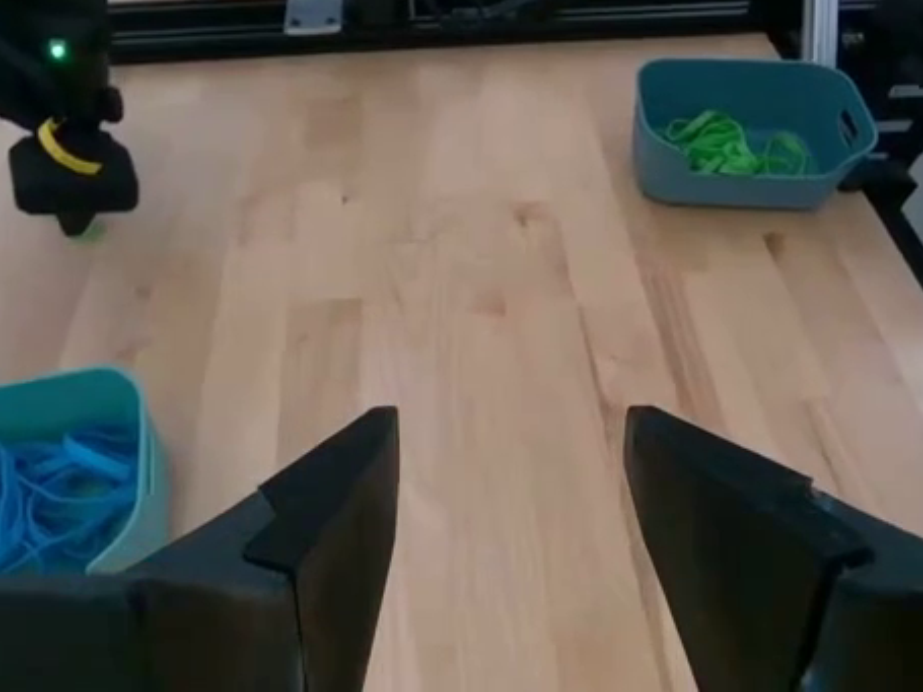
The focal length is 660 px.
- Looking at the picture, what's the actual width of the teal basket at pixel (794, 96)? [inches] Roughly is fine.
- 6 inches
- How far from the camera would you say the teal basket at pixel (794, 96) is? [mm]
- 491 millimetres
